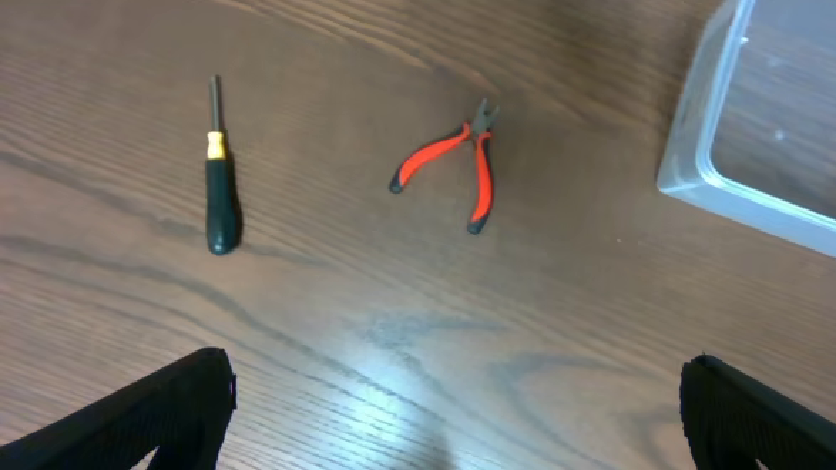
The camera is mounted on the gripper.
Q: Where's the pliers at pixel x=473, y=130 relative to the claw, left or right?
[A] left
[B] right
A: [B]
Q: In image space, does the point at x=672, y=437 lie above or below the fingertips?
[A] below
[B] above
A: [A]
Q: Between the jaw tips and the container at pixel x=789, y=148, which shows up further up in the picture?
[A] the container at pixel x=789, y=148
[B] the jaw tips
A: [A]
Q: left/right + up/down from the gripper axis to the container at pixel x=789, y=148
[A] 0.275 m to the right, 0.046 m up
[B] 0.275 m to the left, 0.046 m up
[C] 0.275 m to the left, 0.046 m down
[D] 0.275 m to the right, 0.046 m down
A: [D]
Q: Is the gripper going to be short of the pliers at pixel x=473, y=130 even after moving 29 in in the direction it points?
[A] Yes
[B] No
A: [B]
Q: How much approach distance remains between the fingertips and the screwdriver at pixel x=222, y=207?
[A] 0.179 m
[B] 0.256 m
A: [B]
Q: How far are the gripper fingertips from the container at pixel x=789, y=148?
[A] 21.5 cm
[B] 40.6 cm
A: [B]
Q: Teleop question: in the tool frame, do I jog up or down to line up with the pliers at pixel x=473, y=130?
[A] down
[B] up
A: [A]
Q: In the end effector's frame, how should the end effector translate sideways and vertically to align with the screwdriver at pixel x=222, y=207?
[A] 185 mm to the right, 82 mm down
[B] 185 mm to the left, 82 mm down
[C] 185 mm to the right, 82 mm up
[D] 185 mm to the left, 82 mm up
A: [B]
